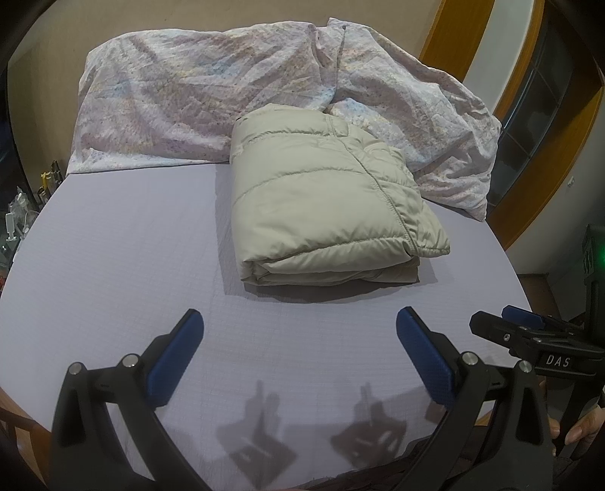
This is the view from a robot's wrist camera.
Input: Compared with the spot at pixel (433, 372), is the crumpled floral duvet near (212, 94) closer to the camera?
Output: no
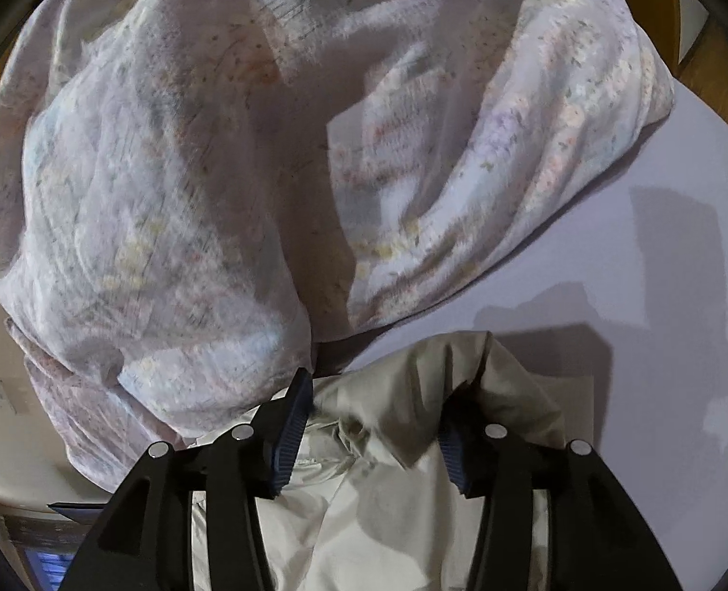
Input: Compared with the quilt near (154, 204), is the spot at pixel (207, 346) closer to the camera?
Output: no
